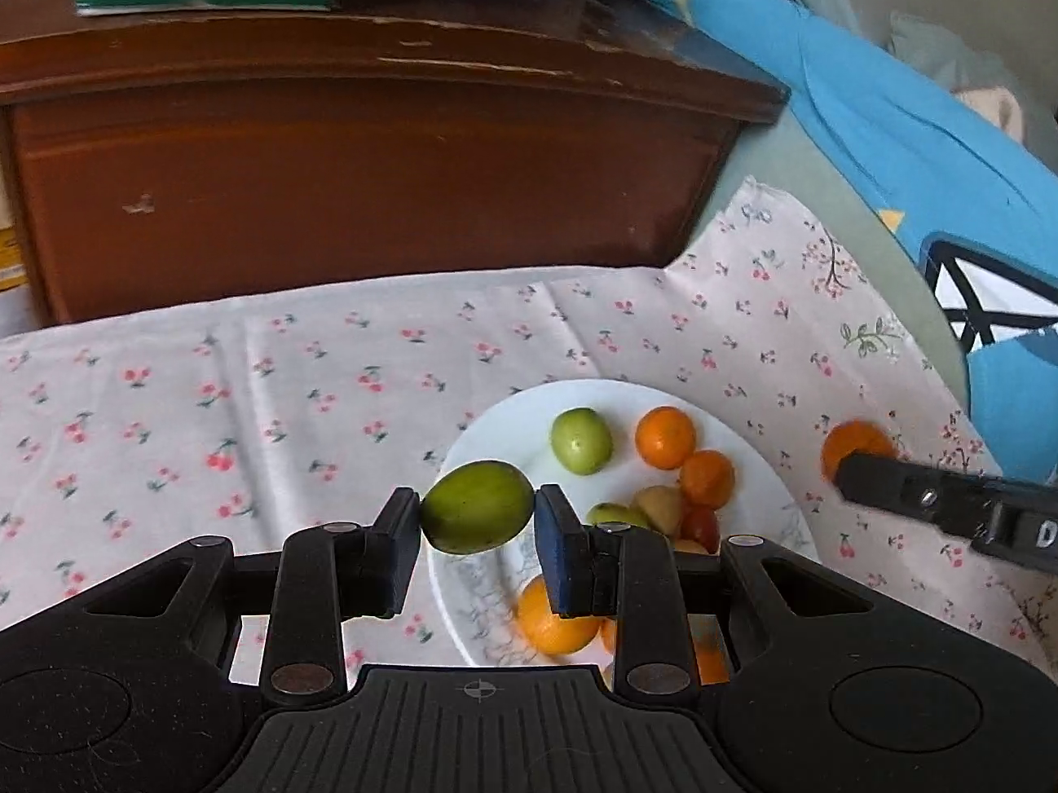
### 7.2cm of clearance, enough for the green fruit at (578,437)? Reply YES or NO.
YES

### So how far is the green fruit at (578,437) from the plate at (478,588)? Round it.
9cm

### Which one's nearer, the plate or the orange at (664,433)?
the plate

